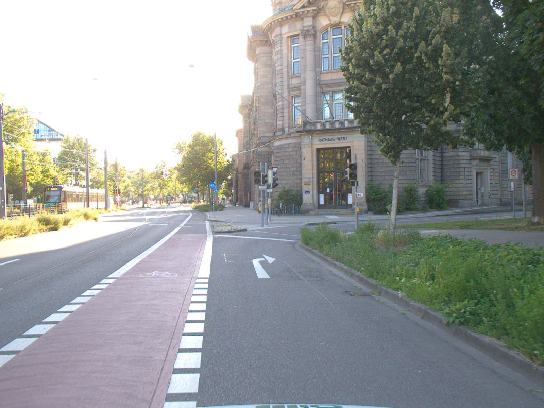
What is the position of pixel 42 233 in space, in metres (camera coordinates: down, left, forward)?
(1.34, 10.87, 26.01)

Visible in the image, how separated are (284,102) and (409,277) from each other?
42.4 meters

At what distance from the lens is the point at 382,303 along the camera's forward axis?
872 centimetres

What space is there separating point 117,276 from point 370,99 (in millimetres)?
8479

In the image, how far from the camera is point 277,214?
4752 centimetres

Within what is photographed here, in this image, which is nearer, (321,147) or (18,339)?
(18,339)

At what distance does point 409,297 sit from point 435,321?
107 centimetres

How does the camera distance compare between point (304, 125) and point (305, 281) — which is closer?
point (305, 281)

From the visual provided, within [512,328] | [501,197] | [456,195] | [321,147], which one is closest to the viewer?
[512,328]

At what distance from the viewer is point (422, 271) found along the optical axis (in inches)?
376

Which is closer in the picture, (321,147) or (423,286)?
(423,286)

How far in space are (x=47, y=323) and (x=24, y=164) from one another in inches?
2543

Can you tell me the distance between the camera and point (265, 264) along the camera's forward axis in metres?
14.0

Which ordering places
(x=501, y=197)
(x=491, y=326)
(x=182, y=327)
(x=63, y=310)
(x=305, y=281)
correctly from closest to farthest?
(x=491, y=326), (x=182, y=327), (x=63, y=310), (x=305, y=281), (x=501, y=197)

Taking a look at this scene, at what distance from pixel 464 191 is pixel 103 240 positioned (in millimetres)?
37412

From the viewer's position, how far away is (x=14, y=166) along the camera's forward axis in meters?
68.4

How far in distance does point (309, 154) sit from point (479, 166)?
17.1m

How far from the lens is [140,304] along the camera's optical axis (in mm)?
8334

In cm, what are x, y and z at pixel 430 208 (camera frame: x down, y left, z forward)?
(35, -1388, 4807)

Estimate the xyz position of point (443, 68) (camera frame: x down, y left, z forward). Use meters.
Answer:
(-3.37, -4.48, 14.36)

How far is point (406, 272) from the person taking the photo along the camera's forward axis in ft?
31.2

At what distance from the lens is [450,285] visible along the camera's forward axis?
7722 millimetres

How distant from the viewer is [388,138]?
1587 centimetres
